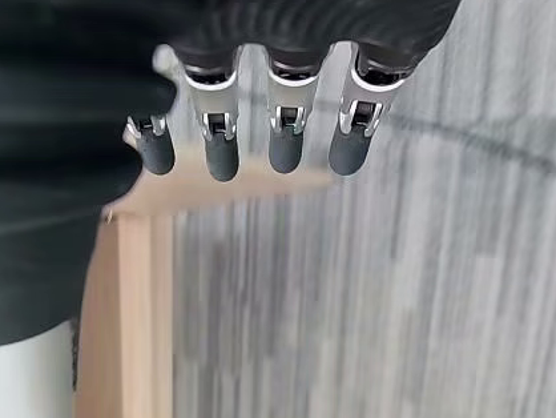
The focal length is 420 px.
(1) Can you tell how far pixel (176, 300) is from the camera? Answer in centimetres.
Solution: 93.6 centimetres
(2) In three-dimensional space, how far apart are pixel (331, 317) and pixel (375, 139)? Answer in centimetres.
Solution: 30.1 centimetres
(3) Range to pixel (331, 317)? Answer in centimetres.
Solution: 74.5 centimetres
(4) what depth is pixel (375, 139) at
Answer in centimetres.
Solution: 69.8 centimetres
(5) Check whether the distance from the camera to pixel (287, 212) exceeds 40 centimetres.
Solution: yes
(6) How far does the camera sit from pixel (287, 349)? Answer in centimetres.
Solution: 79.2 centimetres
